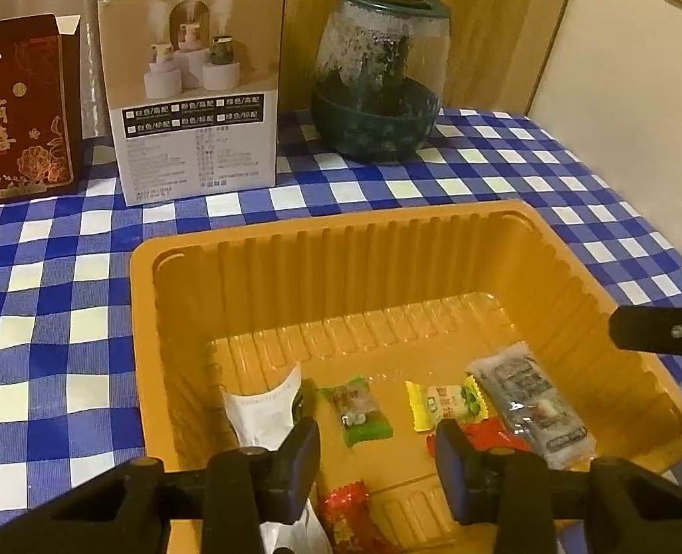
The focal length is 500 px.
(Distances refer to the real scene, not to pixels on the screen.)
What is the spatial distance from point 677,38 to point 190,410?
57.1 cm

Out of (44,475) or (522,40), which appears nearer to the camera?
(44,475)

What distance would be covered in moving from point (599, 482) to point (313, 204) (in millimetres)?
363

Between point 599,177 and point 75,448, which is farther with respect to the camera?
point 599,177

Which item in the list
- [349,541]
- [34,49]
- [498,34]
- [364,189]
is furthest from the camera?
[498,34]

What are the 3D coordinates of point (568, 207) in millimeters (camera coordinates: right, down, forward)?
(236, -76, 477)

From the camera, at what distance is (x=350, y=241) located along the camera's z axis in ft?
0.997

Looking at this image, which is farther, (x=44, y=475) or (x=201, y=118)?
(x=201, y=118)

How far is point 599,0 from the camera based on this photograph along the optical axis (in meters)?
0.486

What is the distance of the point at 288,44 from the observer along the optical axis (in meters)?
0.472

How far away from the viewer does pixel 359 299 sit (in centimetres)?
32.7

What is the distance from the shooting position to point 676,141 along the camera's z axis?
1.432 ft

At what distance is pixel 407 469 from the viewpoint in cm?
25.2

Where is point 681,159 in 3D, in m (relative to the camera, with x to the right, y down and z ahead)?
(0.364, -0.135, 0.435)

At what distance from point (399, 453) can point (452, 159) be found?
34.8 cm

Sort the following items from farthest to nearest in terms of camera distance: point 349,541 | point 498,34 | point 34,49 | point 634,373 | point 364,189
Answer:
point 498,34
point 364,189
point 34,49
point 634,373
point 349,541

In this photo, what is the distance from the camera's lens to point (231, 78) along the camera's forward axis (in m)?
0.344

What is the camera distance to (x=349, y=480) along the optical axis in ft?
0.799

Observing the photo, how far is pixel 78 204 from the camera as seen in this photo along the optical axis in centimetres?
38.4

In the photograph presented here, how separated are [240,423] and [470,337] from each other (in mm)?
166

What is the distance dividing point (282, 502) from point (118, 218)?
346mm

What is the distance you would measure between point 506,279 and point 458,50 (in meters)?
0.342

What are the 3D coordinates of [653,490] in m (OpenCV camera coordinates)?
(0.056, 0.039, 0.071)
